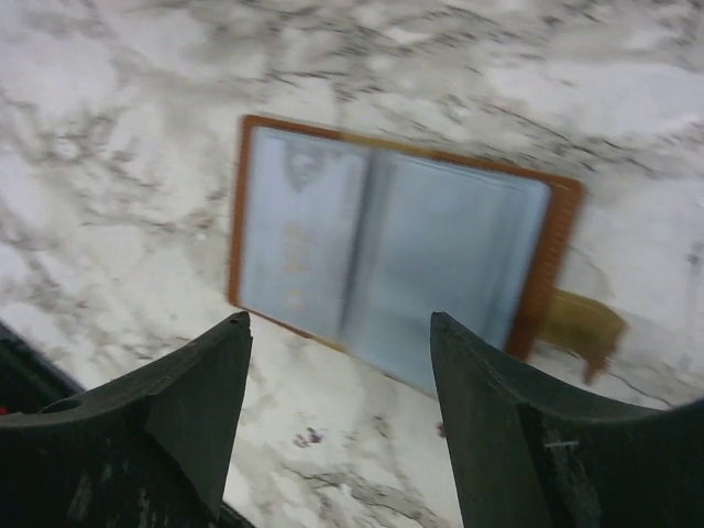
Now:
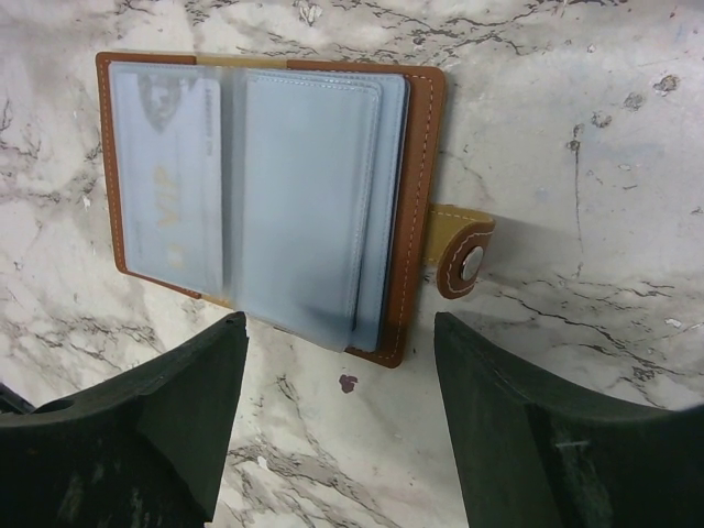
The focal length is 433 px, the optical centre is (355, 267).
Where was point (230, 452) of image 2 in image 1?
[312, 477]
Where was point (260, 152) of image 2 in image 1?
[397, 225]
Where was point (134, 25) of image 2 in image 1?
[278, 94]
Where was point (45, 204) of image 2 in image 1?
[156, 231]
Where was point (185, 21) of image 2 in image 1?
[330, 98]
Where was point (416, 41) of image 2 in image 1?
[555, 151]
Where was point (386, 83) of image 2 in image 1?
[530, 187]
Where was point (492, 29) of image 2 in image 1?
[629, 153]
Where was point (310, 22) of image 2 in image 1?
[458, 120]
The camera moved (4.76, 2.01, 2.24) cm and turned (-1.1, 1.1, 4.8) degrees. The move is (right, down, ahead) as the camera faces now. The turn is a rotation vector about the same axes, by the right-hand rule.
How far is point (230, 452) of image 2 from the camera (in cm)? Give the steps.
Match in image 1: (312, 477)
Lens distortion: small
Without the rotation = (312, 477) rotated by (1.1, -1.1, -4.8) degrees = (321, 470)
Parallax in x = 321 - 230 = 91 px
Pixels from centre = 321 - 355 = -34 px
Depth = (focal length · move right - pixels from centre · move ahead) / parallax = (433 · 4.76 - (-34) · 2.24) / 91 = (2061.08 - (-76.16)) / 91 = 2137.24 / 91 = 23.5 cm
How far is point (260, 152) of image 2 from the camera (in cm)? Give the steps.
Match in image 1: (397, 225)
Lens distortion: small
Without the rotation = (397, 225) rotated by (1.1, -1.1, -4.8) degrees = (385, 214)
Parallax in x = 385 - 260 = 125 px
Pixels from centre = 385 - 355 = 30 px
Depth = (focal length · move right - pixels from centre · move ahead) / parallax = (433 · 4.76 - 30 · 2.24) / 125 = (2061.08 - 67.2) / 125 = 1993.88 / 125 = 16.0 cm
